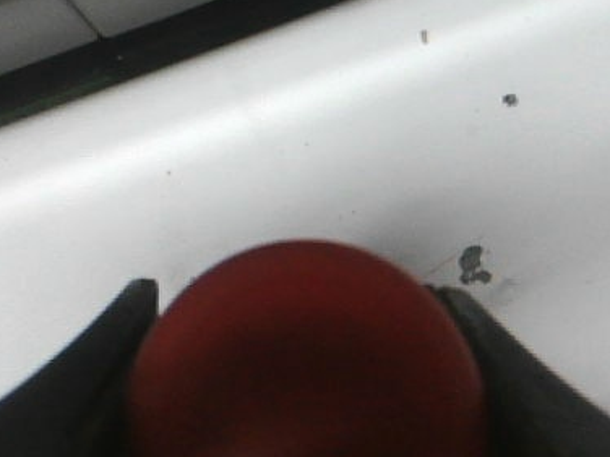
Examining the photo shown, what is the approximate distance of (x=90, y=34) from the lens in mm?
165

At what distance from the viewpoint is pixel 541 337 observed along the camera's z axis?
0.511 feet

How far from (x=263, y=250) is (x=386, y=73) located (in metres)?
0.082

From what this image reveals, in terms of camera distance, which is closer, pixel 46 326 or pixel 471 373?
pixel 471 373

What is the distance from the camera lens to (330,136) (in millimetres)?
166

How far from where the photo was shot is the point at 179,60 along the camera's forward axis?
0.570 ft

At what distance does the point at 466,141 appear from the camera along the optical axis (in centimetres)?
16.4

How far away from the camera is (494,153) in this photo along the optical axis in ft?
0.535

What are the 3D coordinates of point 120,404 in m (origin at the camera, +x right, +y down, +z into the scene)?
(-0.021, 0.020, 0.094)

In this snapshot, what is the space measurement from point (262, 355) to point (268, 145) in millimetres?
85

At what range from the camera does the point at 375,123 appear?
0.545ft

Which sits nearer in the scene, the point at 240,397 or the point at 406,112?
the point at 240,397

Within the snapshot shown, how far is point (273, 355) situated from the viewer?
0.291 feet

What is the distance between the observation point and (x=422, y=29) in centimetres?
16.9

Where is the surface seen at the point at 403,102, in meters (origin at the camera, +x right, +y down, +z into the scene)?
(0.021, -0.027, 0.167)

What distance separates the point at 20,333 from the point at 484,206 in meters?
0.097

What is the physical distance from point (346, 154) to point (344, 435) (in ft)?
0.286

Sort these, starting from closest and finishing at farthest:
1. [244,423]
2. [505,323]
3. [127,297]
1. [244,423]
2. [127,297]
3. [505,323]

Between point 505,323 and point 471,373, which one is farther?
point 505,323

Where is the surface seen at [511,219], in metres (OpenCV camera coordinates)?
(0.041, -0.002, 0.160)

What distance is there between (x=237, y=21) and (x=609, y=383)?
10.5cm

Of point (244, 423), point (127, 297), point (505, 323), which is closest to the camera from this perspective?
point (244, 423)
